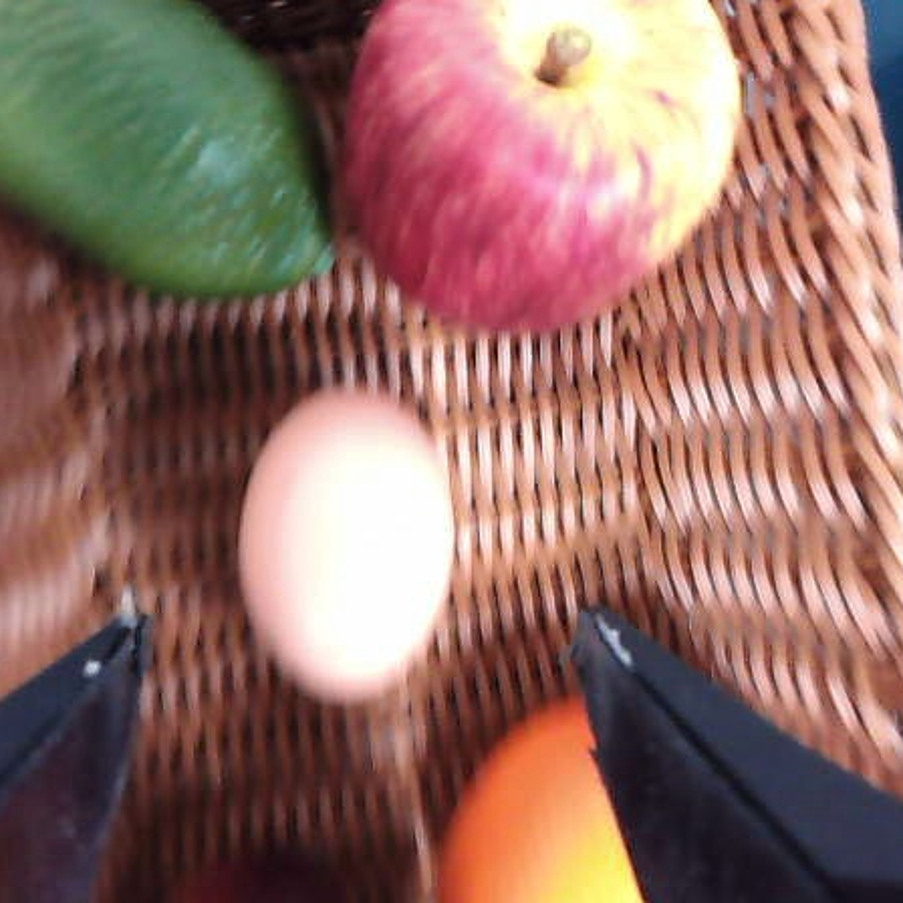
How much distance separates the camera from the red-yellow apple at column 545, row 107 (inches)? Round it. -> 6 in.
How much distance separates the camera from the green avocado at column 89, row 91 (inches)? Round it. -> 6 in.
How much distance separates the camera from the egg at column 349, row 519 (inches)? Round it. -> 7 in.
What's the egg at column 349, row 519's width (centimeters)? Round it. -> 4 cm.
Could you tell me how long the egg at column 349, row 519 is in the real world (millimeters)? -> 63 mm.
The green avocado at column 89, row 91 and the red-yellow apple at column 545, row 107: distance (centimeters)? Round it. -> 7 cm.
